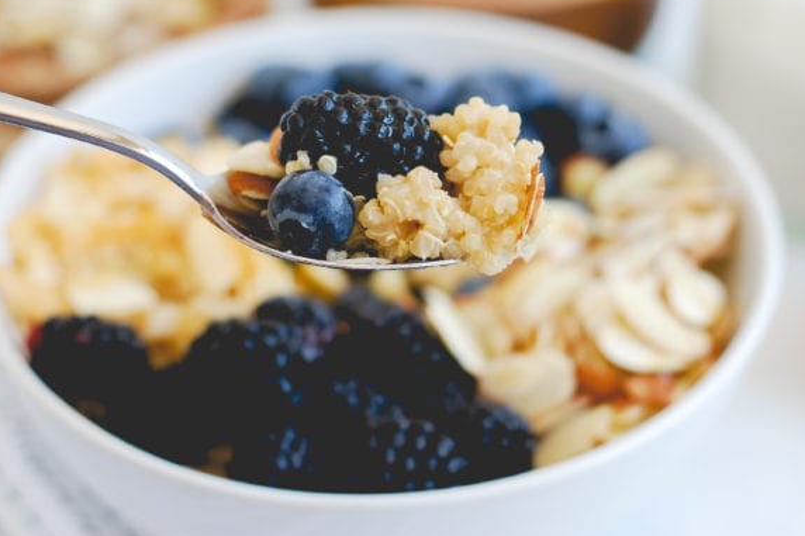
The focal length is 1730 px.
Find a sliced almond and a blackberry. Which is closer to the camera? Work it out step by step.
Sliced almond: at (656, 318), depth: about 30.4 cm
Blackberry: at (360, 137), depth: about 25.3 cm
Depths: 25.3 < 30.4
Closer: blackberry
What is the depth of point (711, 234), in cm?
31.5
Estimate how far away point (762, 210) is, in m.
0.311
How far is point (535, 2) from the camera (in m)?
0.368
